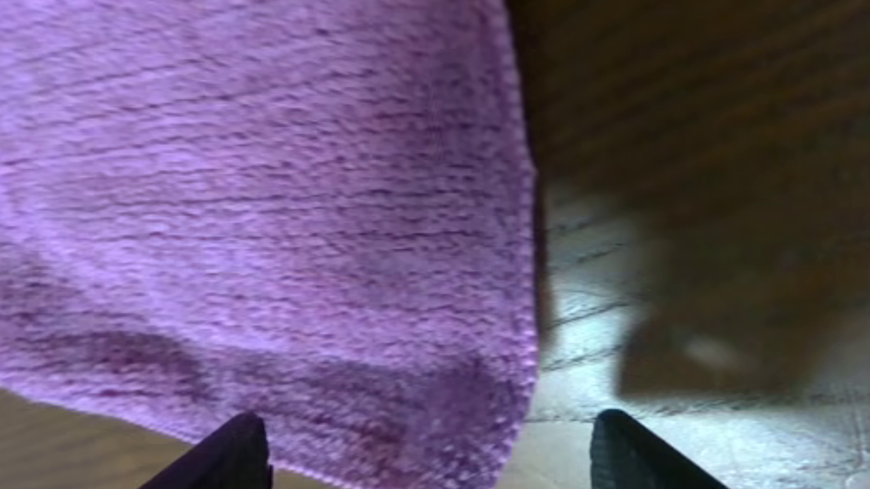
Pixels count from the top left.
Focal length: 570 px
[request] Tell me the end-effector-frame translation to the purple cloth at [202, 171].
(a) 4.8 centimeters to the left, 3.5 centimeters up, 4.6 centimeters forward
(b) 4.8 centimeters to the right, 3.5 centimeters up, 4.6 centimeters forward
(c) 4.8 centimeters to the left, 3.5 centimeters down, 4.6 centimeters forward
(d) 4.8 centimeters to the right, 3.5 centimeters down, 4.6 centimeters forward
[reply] a
